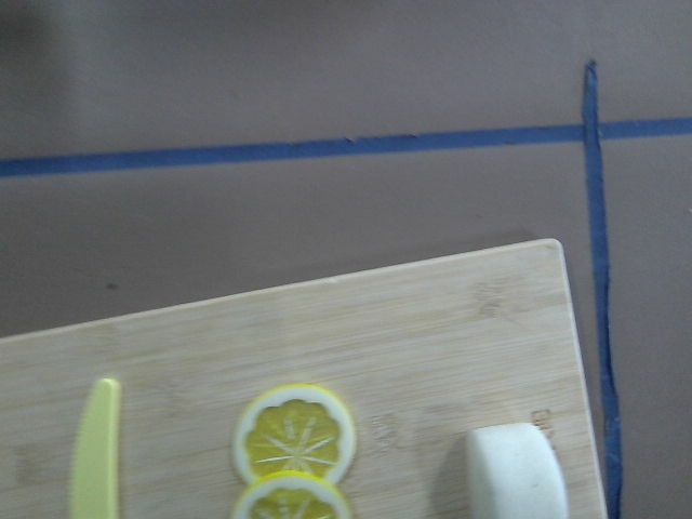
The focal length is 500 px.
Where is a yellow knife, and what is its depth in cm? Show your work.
Position in the image: (94, 462)
Opposite edges: (75, 448), (117, 449)
Size in the image = √((117 − 75)² + (449 − 448)²) = 42 px
Real size ≈ 2.0 cm
Depth = focal length × real size / size in the image = 500 × 2.0 / 42 = 23.8 cm
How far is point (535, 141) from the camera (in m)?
0.279
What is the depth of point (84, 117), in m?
0.264
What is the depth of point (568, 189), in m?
0.279
